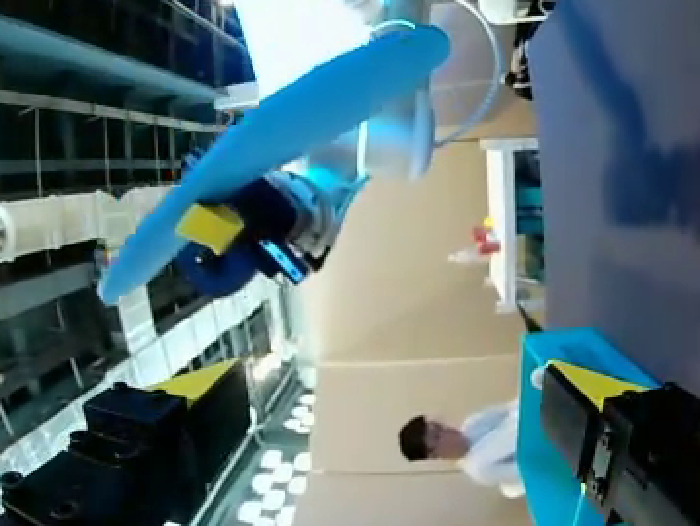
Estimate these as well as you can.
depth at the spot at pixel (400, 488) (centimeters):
219
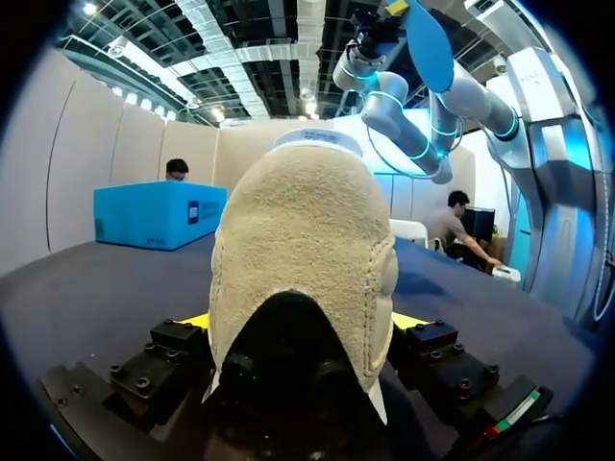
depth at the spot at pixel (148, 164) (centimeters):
166
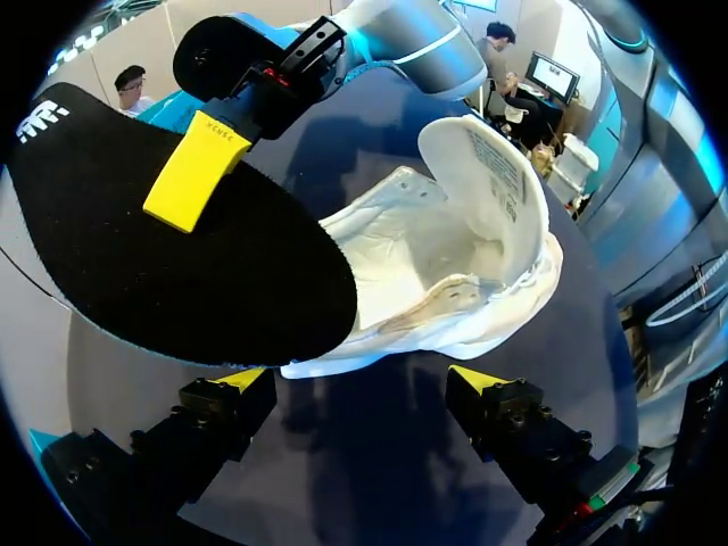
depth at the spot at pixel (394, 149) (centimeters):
32
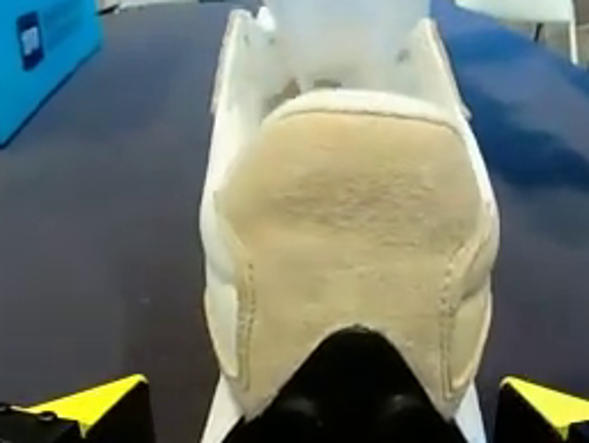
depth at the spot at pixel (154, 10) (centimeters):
88
